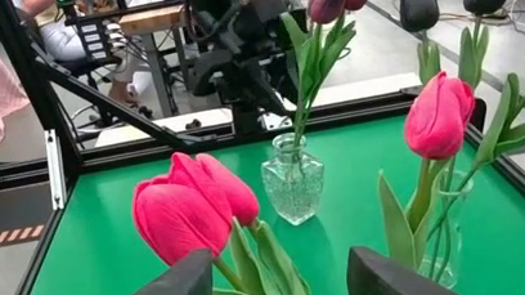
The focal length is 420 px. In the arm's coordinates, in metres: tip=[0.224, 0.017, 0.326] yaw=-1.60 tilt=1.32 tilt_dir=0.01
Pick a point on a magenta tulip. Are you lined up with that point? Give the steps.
Magenta tulip: at (440, 111)
Going straight down, the gripper lands: below the image
Offset right in the image ≈ 0.095 m
Offset up in the image ≈ 0.129 m
Image right, in the arm's axes = (cos(yaw), sin(yaw)) = (cos(-1.60), sin(-1.60)) = (-0.029, -1.000)
Image up, in the arm's axes = (-sin(yaw), cos(yaw)) = (1.000, -0.029)
Move = offset right * image right + offset up * image up = 0.095 * (-0.029, -1.000) + 0.129 * (1.000, -0.029) = (0.126, -0.099) m
Goal = tip + move = (0.224, 0.017) + (0.126, -0.099) = (0.350, -0.082) m
Distance to move = sqrt(0.126^2 + (-0.099)^2) = 0.160 m
Lined up (within 0.02 m)? 0.160 >= 0.02, so no
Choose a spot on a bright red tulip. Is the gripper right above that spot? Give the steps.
Bright red tulip: at (241, 196)
Going straight down, the gripper lands: below the image
Offset right in the image ≈ -0.017 m
Offset up in the image ≈ 0.101 m
Image right, in the arm's axes = (cos(yaw), sin(yaw)) = (cos(-1.60), sin(-1.60)) = (-0.029, -1.000)
Image up, in the arm's axes = (-sin(yaw), cos(yaw)) = (1.000, -0.029)
Move = offset right * image right + offset up * image up = -0.017 * (-0.029, -1.000) + 0.101 * (1.000, -0.029) = (0.101, 0.014) m
Goal = tip + move = (0.224, 0.017) + (0.101, 0.014) = (0.325, 0.031) m
Distance to move = sqrt(0.101^2 + 0.014^2) = 0.102 m
Lined up (within 0.02 m)? 0.102 >= 0.02, so no
